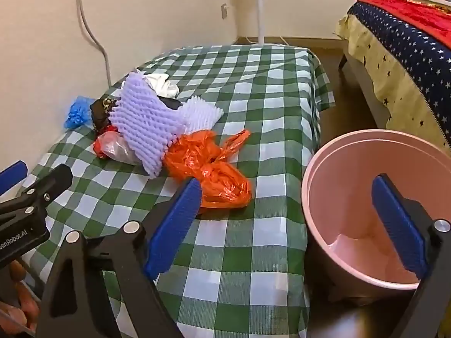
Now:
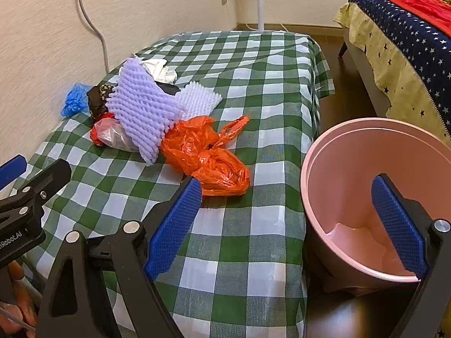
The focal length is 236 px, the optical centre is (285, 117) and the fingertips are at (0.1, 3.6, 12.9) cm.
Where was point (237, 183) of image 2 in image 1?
[239, 196]
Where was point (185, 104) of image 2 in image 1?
[187, 119]
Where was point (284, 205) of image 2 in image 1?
[285, 217]
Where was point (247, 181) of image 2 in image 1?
[249, 193]
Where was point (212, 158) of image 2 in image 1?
[214, 171]
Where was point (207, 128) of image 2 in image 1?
[209, 142]
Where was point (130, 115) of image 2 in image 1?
[133, 129]
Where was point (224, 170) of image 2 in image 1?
[226, 183]
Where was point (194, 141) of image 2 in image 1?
[197, 155]
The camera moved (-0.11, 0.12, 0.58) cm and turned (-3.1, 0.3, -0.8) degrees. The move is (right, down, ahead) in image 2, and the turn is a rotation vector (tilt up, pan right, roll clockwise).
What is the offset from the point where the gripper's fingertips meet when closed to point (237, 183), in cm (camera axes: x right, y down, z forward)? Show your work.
In image 1: (239, 196)
Lens distortion: small
Corrected for the turn = (239, 196) rotated by (3.1, -0.3, 0.8) degrees = (237, 181)
Parallax in y = 181 − 183 = -2 px, too small to triangulate
Depth ≈ 20.9 cm
Right of the camera ≈ -4.4 cm
Down from the camera ≈ 6.1 cm
From the fingertips = (right, down, depth) − fingertips = (-4.4, 6.1, 20.9) − (0.1, 3.6, 12.9) = (-4.5, 2.5, 8.0) cm
Would the fingertips close on that exact spot? no
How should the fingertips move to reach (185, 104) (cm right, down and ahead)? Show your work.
In image 1: (187, 119)
Lens distortion: small
Corrected for the turn = (187, 119) rotated by (3.1, -0.3, 0.8) degrees = (186, 105)
Parallax in x = 186 − 185 = 1 px, too small to triangulate
Depth ≈ 31.8 cm
Right of the camera ≈ -14.5 cm
Down from the camera ≈ -1.8 cm
From the fingertips = (right, down, depth) − fingertips = (-14.5, -1.8, 31.8) − (0.1, 3.6, 12.9) = (-14.6, -5.4, 18.9) cm
Would the fingertips close on that exact spot? no
